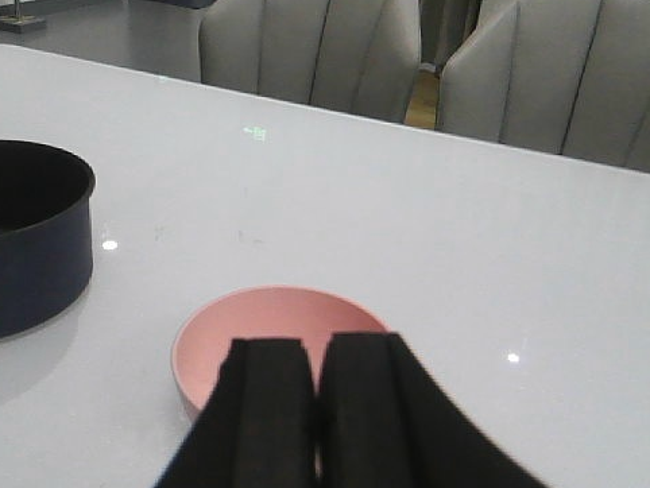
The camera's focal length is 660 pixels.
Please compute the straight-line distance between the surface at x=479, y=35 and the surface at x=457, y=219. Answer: 66.9 cm
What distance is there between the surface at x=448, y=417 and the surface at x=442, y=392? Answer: 0.8 cm
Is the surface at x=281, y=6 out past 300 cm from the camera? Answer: No
